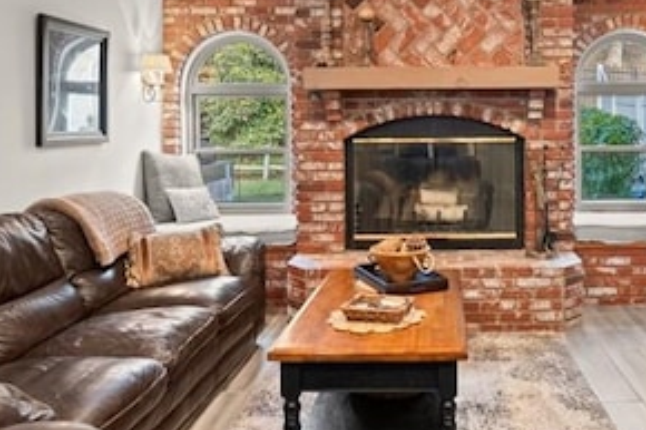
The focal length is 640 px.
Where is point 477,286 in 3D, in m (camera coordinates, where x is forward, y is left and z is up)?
(4.25, -1.03, -0.46)

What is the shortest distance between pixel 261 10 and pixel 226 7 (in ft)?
0.98

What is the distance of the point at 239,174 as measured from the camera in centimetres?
576

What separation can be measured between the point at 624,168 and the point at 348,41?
8.52 feet

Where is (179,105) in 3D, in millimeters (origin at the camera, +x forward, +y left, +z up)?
(5641, 1168, 945)

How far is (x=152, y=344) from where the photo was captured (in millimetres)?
2834

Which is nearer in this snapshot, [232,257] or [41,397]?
[41,397]

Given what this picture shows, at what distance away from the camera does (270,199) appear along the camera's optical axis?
575cm

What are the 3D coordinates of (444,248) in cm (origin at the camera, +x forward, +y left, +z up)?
(466, -89, -23)

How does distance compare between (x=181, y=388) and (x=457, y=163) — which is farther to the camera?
(x=457, y=163)

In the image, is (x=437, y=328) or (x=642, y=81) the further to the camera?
(x=642, y=81)

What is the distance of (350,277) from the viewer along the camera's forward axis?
11.8ft

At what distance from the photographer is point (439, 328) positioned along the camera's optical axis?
2596 millimetres

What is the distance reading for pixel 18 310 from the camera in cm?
297

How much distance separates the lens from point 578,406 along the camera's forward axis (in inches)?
119

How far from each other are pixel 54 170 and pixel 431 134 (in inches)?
95.1

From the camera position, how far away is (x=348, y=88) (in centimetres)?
449

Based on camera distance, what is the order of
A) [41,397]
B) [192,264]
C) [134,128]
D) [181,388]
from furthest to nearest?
[134,128] > [192,264] > [181,388] > [41,397]

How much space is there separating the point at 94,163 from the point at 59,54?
0.83 m

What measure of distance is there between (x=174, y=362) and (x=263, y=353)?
1.25 metres

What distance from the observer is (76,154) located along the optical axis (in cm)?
450

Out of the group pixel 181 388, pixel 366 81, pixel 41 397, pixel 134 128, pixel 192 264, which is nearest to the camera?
pixel 41 397

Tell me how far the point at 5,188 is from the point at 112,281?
79 cm
